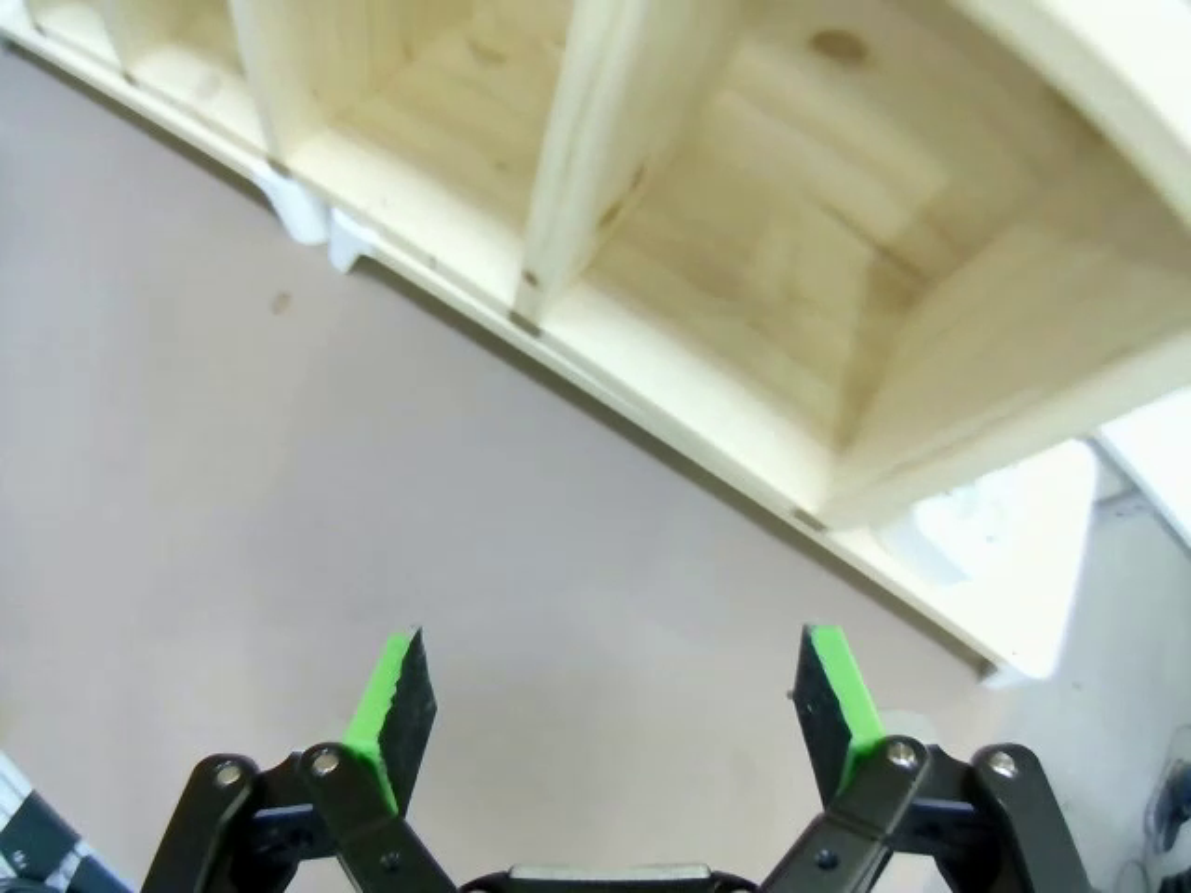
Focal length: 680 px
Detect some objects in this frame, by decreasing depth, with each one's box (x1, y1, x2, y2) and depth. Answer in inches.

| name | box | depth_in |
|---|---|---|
| wooden cubby shelf | [0, 0, 1191, 675] | 15.7 |
| white plastic bracket | [251, 162, 329, 246] | 15.1 |
| white plastic bracket | [328, 208, 378, 273] | 14.5 |

